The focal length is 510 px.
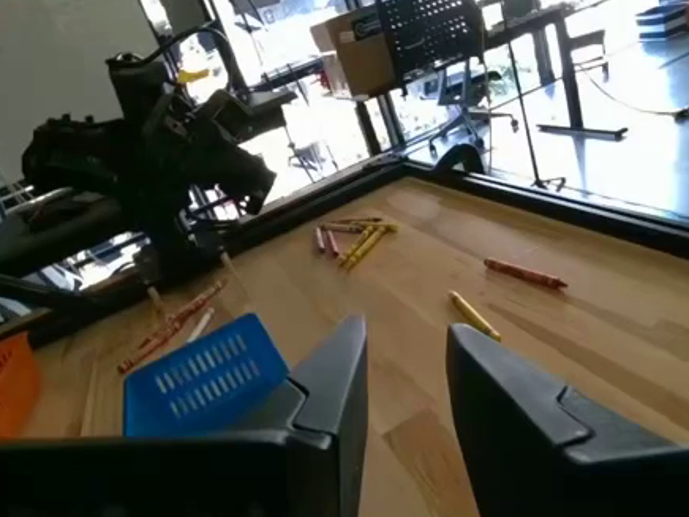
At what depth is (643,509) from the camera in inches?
1.71

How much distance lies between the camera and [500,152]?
341.1 centimetres

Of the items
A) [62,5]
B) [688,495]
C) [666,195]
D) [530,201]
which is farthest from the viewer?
[666,195]

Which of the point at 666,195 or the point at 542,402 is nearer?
the point at 542,402

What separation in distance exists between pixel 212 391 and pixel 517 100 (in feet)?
11.825

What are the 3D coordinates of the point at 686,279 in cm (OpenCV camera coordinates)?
(25.9, 1.6, 37.4)

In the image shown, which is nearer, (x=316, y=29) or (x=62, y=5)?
(x=62, y=5)

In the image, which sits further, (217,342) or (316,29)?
(316,29)

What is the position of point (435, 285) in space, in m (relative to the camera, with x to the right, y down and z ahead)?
(0.088, 0.026, 0.492)

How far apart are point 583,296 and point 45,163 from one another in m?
0.726

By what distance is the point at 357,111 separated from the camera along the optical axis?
2.924 metres

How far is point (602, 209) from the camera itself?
47.5 cm

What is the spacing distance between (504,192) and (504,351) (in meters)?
0.544

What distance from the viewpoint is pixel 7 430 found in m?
0.496

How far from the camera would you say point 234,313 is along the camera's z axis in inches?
23.21

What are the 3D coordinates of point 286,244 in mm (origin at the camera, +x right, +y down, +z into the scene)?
(-80, -20, 731)

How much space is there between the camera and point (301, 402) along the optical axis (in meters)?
0.069

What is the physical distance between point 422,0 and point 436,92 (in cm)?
152.3

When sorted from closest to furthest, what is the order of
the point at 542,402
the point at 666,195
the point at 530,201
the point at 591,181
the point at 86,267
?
the point at 542,402 < the point at 530,201 < the point at 86,267 < the point at 666,195 < the point at 591,181

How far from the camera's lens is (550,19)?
8.143 feet

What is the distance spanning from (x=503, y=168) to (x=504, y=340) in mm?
2958

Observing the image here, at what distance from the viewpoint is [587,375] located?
1.077 feet

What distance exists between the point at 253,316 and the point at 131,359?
219 millimetres
